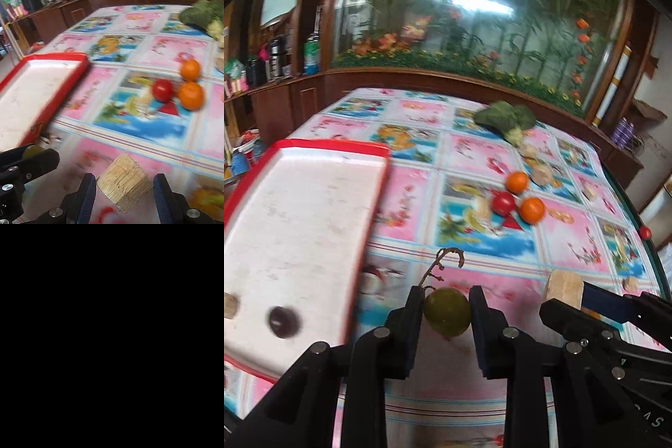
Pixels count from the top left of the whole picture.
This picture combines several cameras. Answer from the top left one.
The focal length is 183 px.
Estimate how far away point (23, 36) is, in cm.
169.0
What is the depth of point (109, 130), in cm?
23.4
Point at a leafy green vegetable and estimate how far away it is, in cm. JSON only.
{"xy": [208, 12], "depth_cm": 30.3}
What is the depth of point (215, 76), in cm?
25.4
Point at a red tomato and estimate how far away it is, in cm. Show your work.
Position in the image: (162, 90)
Opposite edges: (151, 91), (174, 91)
Span in pixels = 174 - 151 = 23 px
Physical span ≈ 3.0 cm
Depth = focal length × physical span / span in pixels = 183 × 3.0 / 23 = 23.9 cm
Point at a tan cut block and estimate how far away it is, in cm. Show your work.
Position in the image: (125, 187)
Opposite edges: (107, 198), (140, 167)
Span in pixels = √((140 - 107)² + (198 - 167)²) = 45 px
Physical span ≈ 2.9 cm
Depth = focal length × physical span / span in pixels = 183 × 2.9 / 45 = 11.8 cm
